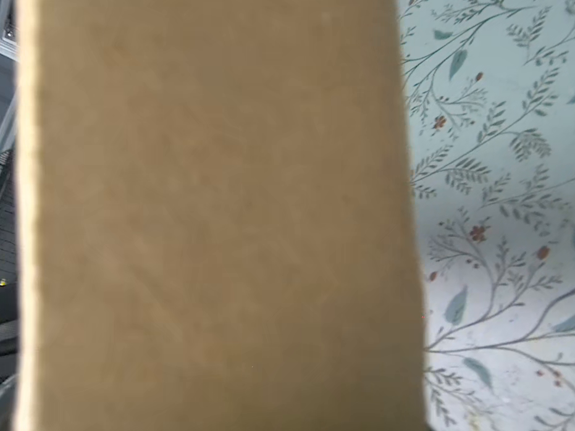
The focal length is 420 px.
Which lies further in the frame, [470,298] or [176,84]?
[470,298]

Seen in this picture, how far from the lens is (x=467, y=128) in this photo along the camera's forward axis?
422 mm

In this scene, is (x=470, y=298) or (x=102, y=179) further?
(x=470, y=298)

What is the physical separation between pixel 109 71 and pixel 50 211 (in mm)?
19

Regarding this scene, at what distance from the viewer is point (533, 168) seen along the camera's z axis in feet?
1.222

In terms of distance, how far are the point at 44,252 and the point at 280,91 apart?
0.037 m

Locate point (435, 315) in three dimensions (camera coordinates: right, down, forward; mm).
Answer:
(117, 75, 401)

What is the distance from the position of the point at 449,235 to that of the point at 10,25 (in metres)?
0.804

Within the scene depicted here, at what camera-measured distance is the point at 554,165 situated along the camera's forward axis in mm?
362

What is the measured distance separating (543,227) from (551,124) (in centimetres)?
7.8

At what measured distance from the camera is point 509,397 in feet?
1.138

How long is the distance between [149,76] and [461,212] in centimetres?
39.1

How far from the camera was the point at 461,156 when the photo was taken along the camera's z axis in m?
0.420

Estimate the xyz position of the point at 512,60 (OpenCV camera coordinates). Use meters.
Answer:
(0.195, -0.133, 0.407)

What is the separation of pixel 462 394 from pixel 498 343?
0.046m

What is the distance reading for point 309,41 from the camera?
0.061 meters

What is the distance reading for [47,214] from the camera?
4.8 cm

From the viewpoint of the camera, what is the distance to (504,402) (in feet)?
1.144

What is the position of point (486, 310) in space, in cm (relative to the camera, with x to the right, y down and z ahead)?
(14.5, 6.4, 37.1)

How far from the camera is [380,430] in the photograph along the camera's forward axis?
0.226 feet
